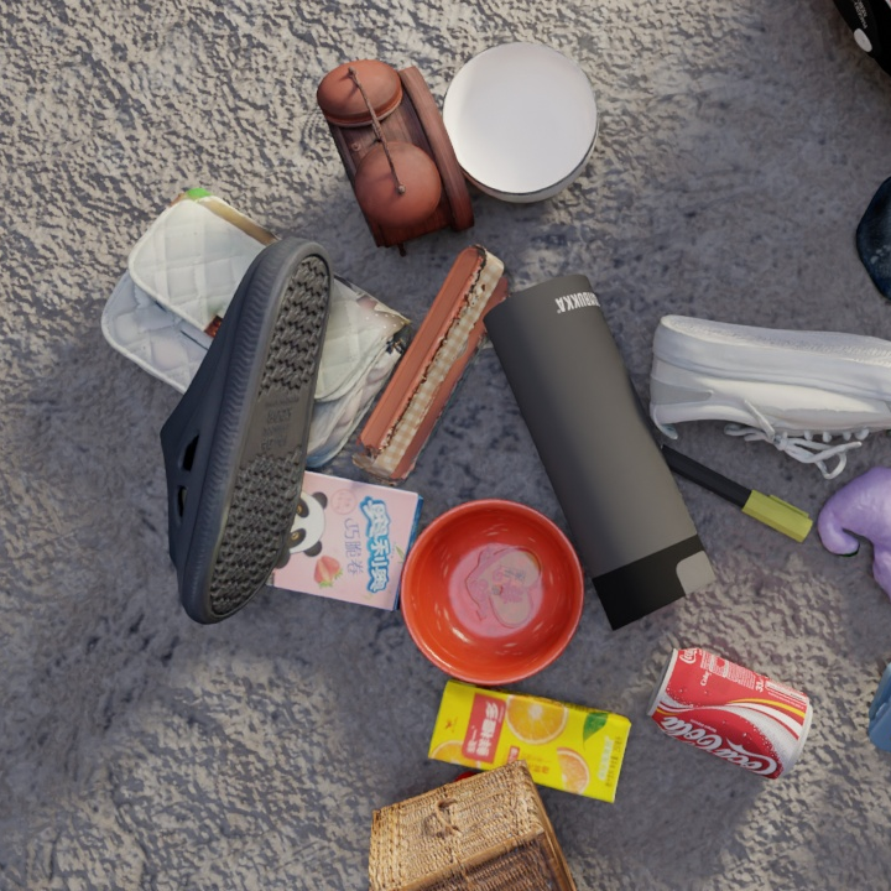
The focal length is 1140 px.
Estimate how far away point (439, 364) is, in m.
0.81
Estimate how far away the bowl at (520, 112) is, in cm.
83.9
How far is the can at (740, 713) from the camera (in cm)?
79.9
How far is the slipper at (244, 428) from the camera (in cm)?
73.9
